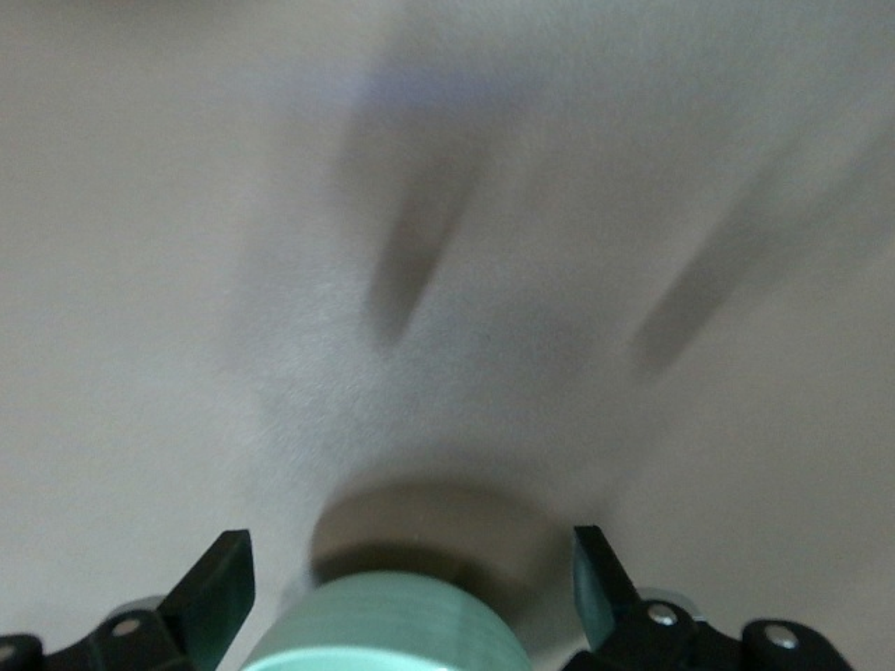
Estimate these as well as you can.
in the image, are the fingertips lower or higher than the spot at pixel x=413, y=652 Higher.
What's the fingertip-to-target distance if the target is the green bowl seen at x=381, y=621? 6.0 centimeters.
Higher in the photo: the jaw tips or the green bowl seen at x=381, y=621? The jaw tips.
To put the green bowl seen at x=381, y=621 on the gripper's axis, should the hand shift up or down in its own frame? Down.
